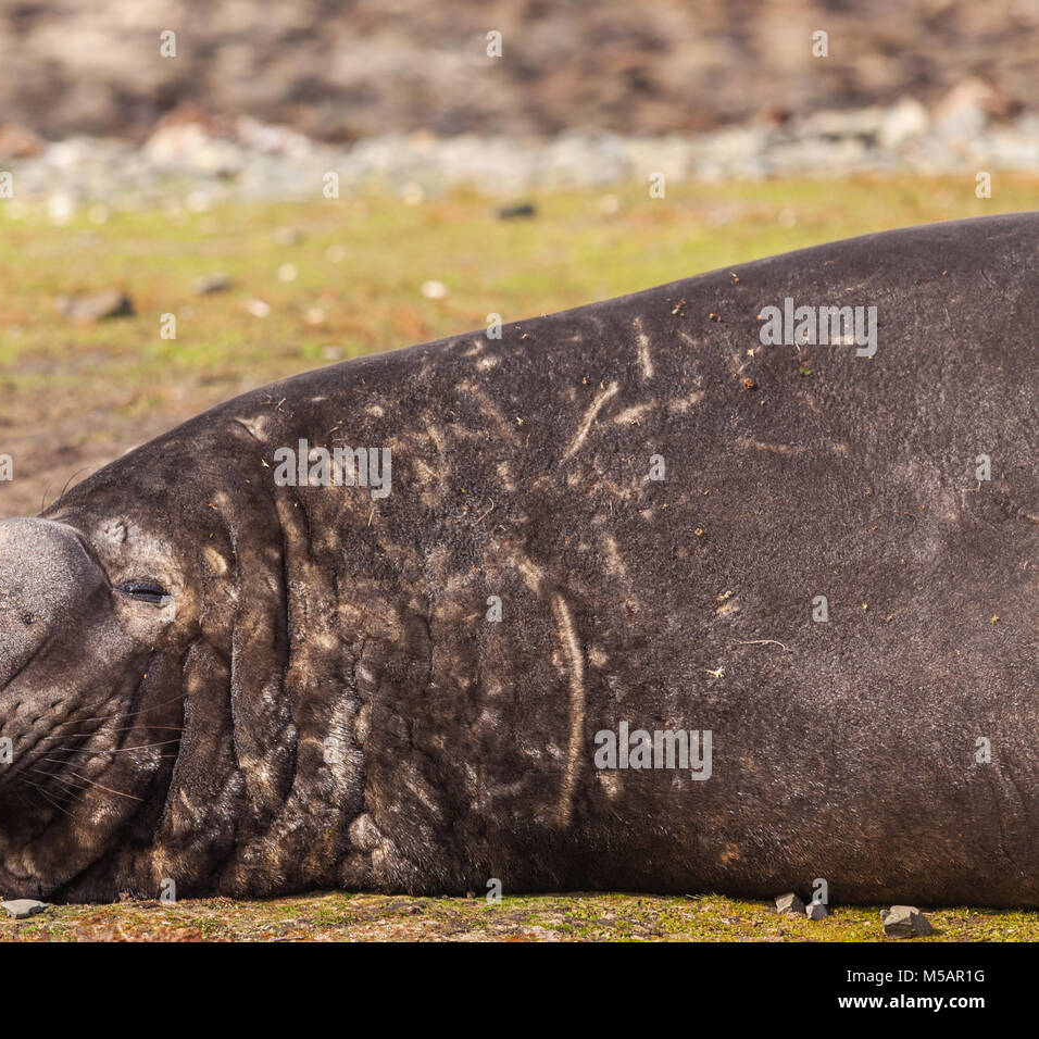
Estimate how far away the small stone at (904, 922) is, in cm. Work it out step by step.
Edges: (882, 928), (932, 925)
Physical size ~ 15.8 cm
Apparent size = sqrt((932 - 882)**2 + (928 - 925)**2) = 50 px
Focal length ~ 1490 px
Distance from the camera = focal length * physical size / apparent size = 1490 * 15.8 / 50 = 470.8 cm
